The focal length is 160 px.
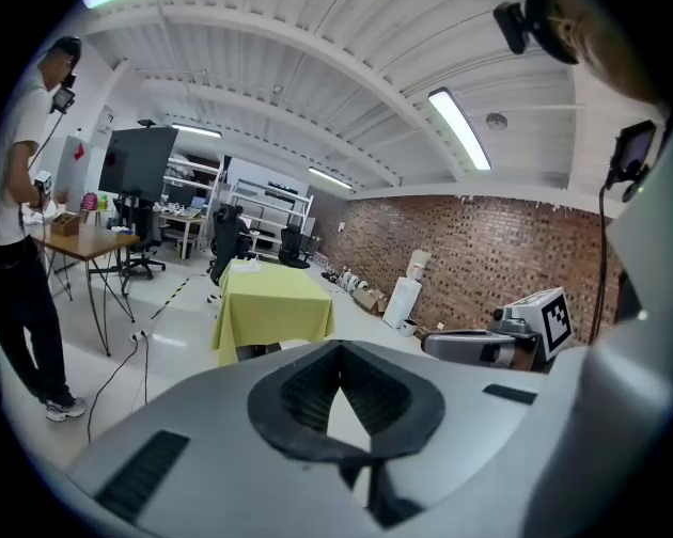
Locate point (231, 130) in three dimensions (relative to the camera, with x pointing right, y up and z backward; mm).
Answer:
(-2438, 3171, -2601)

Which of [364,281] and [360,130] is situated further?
[364,281]

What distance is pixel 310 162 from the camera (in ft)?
12.201

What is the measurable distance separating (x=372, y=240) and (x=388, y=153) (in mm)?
1912

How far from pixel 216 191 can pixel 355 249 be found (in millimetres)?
3802

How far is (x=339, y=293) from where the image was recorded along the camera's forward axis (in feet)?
11.343

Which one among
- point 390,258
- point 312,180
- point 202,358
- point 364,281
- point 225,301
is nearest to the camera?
point 225,301

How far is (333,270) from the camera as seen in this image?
4917 millimetres

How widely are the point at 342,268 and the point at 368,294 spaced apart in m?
1.703

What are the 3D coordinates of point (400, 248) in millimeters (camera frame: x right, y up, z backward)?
(1243, 405, -3015)

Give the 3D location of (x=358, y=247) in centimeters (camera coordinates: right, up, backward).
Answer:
(56.8, 57.0, -413.0)

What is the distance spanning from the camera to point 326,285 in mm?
3663

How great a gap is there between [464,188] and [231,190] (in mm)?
4598

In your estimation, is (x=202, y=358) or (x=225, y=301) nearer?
(x=225, y=301)

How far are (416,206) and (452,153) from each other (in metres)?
1.186

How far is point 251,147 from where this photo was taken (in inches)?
123.26

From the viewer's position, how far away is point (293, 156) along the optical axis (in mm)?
3490

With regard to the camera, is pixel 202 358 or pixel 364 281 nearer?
pixel 202 358

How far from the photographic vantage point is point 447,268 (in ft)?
7.124

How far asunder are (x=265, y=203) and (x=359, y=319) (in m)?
3.387

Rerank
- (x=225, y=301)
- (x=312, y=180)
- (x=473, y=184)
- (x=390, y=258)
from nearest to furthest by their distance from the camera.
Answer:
1. (x=225, y=301)
2. (x=473, y=184)
3. (x=390, y=258)
4. (x=312, y=180)

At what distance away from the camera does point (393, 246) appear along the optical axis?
124.31 inches

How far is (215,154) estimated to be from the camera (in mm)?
3337
